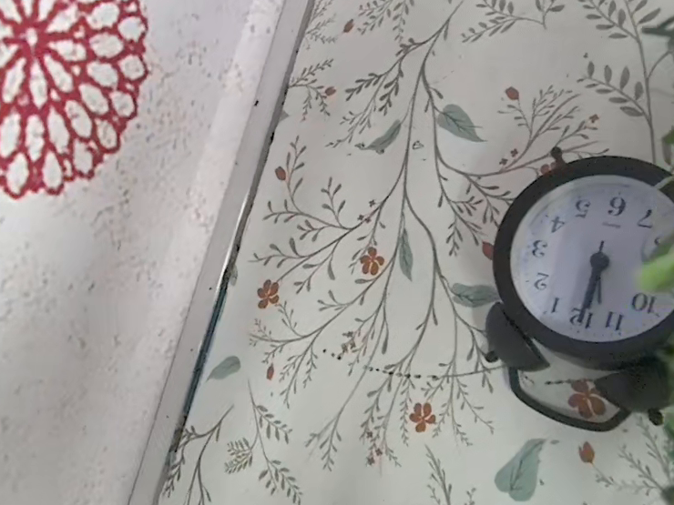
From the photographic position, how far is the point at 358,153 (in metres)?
0.399

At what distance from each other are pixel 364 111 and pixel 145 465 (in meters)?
0.289

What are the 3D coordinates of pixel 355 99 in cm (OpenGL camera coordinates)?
(0.8, 9.4, -40.8)

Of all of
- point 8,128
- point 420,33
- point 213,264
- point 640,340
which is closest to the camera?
point 640,340

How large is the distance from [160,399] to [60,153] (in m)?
0.199

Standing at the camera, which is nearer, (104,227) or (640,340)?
(640,340)

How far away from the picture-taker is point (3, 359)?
1.111 ft

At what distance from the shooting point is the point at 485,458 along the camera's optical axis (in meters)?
0.326

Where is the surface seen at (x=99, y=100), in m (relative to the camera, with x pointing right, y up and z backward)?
(-0.144, 0.086, -0.352)

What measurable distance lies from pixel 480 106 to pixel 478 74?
19 millimetres

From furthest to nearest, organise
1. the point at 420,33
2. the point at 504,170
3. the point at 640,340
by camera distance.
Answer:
the point at 420,33 > the point at 504,170 > the point at 640,340

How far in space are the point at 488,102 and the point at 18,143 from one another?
264 millimetres

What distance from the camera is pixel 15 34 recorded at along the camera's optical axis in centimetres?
30.1

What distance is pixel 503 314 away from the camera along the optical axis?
327mm

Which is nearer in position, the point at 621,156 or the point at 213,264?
the point at 621,156

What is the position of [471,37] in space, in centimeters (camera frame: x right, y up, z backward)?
(7.5, 11.8, -37.6)

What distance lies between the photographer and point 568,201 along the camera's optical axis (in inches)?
11.77

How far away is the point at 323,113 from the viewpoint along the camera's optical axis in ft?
1.372

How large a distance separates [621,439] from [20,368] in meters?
0.326

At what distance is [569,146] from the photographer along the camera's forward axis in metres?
0.337

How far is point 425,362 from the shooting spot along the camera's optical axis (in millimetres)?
350

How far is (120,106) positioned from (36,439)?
208 mm
